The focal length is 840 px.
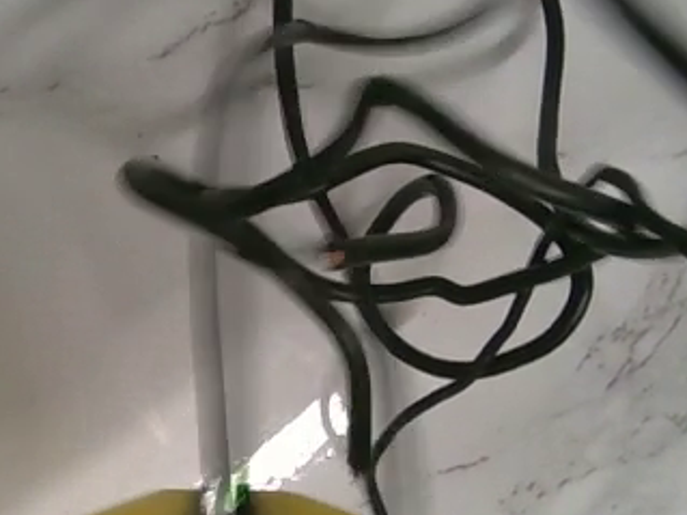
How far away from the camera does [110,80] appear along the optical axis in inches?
4.27

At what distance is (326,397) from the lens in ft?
0.426

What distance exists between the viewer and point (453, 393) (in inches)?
5.56

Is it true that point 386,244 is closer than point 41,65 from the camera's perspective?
No

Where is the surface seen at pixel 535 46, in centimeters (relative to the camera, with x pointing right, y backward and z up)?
(3.0, -14.1, 3.4)

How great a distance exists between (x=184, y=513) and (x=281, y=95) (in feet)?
0.206

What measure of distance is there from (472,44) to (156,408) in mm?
74

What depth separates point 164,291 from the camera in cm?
11.5

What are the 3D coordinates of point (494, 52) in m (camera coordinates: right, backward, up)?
(0.023, -0.137, 0.032)

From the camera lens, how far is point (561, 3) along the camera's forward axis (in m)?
0.142

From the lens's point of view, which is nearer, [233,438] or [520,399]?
[233,438]

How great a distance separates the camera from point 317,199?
0.411 ft

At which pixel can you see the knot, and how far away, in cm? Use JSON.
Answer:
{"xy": [442, 223], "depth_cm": 13.6}

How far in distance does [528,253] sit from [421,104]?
0.032 meters

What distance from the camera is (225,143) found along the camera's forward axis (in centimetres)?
11.7

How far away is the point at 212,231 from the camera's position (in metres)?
0.116

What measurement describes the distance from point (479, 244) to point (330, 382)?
33 mm

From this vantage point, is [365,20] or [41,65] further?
[365,20]
